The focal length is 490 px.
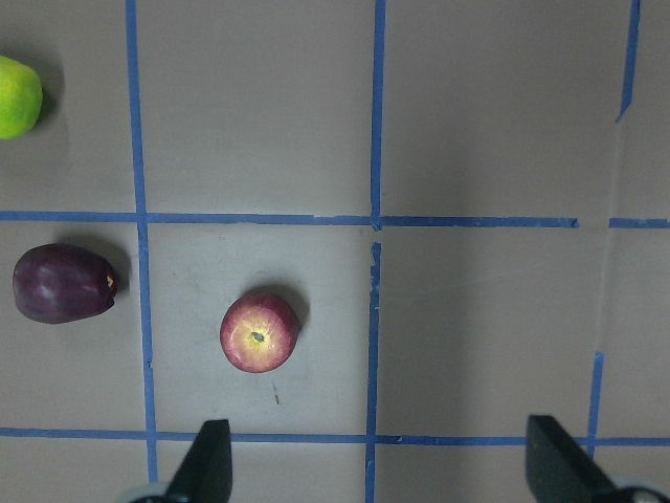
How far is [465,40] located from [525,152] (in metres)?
0.123

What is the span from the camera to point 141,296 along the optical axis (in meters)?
0.510

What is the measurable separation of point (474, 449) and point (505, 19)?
442mm

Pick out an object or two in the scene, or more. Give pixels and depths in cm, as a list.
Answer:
- maroon apple (259, 332): 45.3 cm
- green apple (16, 96): 42.3 cm

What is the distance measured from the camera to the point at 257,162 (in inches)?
19.16

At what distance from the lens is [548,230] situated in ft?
1.616

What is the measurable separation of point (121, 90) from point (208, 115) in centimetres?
8.8

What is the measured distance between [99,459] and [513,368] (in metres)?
0.464

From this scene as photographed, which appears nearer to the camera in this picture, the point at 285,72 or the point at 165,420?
the point at 285,72

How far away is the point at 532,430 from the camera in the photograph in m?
0.140

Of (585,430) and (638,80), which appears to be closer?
(638,80)

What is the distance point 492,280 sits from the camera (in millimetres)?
502

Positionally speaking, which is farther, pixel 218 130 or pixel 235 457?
pixel 235 457

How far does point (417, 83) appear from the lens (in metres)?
0.473

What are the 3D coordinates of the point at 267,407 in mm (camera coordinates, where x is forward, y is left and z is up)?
(528, 76, -167)

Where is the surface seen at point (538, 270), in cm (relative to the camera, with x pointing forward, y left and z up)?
(49.9, -20.6, -1.8)

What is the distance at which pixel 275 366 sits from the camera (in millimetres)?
463

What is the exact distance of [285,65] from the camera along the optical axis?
0.472 meters
